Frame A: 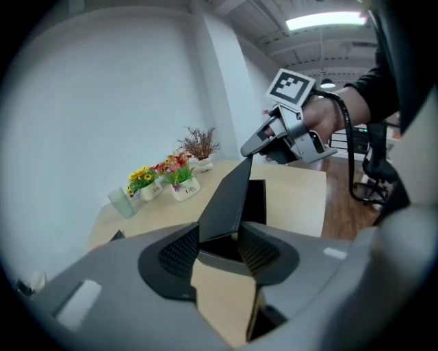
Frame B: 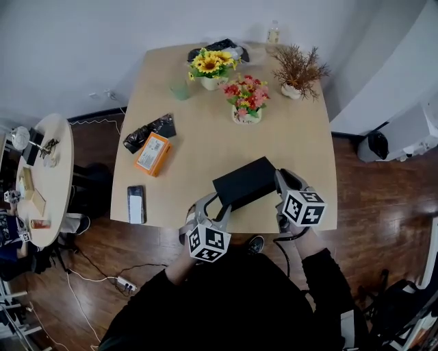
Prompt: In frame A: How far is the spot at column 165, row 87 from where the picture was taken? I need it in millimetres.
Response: 686 mm.

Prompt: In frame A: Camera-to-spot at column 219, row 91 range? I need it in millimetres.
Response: 870 mm.

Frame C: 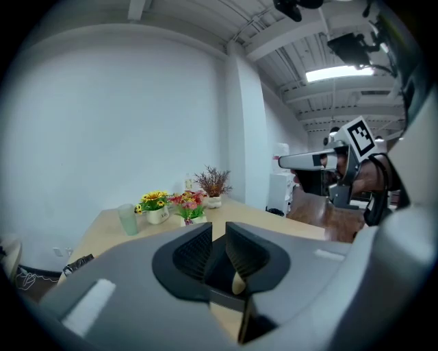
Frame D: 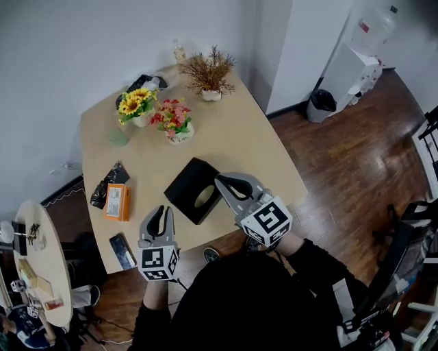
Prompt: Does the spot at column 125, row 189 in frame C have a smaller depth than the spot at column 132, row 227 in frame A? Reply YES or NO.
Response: NO.

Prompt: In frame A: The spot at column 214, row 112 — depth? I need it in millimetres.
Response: 1021 mm.

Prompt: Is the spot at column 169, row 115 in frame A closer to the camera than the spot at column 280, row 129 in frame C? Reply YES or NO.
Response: YES.

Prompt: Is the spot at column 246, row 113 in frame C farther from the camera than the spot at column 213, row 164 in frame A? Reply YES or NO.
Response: YES.

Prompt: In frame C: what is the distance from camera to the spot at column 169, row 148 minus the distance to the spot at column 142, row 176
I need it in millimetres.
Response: 119 mm.

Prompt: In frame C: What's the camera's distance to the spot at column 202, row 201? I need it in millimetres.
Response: 439 mm.

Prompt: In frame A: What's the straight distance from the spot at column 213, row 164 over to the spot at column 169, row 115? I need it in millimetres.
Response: 591 mm.

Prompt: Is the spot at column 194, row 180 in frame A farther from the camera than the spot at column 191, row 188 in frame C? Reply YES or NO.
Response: NO.

